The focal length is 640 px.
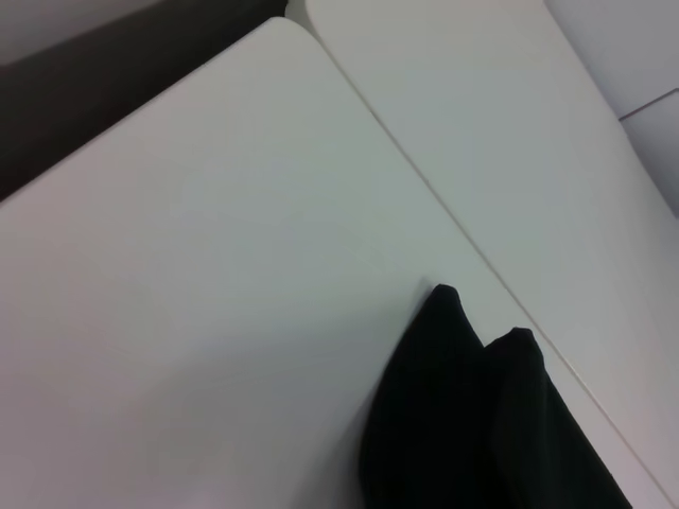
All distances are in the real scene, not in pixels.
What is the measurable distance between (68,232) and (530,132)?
484 millimetres

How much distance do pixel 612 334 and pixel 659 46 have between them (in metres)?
0.51

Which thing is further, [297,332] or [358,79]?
[358,79]

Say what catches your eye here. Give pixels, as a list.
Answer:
- shirt (468, 423)

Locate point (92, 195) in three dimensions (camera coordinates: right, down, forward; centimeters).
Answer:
(-7.7, -2.0, 21.0)

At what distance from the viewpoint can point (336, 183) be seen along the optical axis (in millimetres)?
319

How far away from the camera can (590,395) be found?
445mm

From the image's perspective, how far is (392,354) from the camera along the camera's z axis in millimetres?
295

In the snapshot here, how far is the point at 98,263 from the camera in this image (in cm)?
20.1

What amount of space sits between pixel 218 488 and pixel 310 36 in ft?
0.83

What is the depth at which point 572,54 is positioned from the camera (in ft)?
2.83

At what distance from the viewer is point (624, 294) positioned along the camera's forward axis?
0.60 meters

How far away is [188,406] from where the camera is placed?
20.4 cm

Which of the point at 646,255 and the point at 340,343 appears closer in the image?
the point at 340,343

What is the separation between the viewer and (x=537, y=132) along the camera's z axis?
0.60 metres

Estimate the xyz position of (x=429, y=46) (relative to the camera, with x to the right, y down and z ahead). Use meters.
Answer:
(0.073, -0.160, 0.490)

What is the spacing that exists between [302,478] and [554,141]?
1.656 ft
